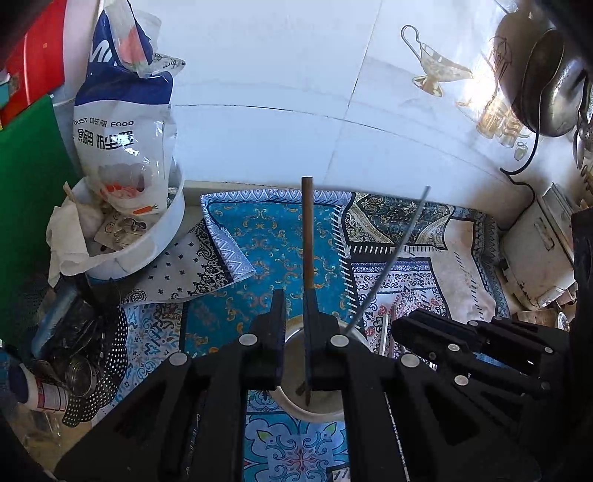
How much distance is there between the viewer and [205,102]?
229mm

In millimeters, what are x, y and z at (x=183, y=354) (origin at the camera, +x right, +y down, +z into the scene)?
(-42, 42, 68)

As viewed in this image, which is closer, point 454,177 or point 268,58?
point 268,58

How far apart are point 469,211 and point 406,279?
24.4cm

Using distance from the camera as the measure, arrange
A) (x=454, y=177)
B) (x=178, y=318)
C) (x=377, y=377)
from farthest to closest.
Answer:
(x=454, y=177) → (x=178, y=318) → (x=377, y=377)

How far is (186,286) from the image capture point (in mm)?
256

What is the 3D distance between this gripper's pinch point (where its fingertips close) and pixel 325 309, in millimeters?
171

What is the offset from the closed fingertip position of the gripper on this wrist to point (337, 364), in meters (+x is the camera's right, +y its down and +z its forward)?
(0.015, 0.010, -0.059)

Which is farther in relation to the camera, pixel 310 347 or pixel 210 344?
pixel 210 344

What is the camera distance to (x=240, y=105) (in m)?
0.239

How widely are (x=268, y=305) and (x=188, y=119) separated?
263 millimetres

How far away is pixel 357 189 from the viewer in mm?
357

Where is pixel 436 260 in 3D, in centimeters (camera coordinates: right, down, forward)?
(26.5, 4.1, 37.5)

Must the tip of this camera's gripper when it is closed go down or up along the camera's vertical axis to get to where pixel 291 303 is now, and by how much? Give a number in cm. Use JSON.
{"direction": "down", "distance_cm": 4.8}

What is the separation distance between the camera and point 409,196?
1.219 feet

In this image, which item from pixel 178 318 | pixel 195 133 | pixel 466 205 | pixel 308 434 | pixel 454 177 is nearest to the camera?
pixel 308 434

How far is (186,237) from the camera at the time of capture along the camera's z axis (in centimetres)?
29.9

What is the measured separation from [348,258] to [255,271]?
5.65 inches

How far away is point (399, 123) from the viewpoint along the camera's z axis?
10.32 inches

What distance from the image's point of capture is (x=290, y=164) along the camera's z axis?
0.317 m

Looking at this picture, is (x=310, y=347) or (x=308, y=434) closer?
(x=310, y=347)

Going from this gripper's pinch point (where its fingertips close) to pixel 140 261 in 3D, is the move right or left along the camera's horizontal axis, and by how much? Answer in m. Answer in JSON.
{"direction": "left", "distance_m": 0.149}

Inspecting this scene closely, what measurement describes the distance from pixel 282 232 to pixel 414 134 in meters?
0.251

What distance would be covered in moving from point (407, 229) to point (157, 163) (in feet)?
1.331

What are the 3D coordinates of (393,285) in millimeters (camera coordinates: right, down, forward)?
(150, 73, 327)

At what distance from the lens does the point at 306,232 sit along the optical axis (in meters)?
0.162

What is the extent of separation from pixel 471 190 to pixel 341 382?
0.466 m
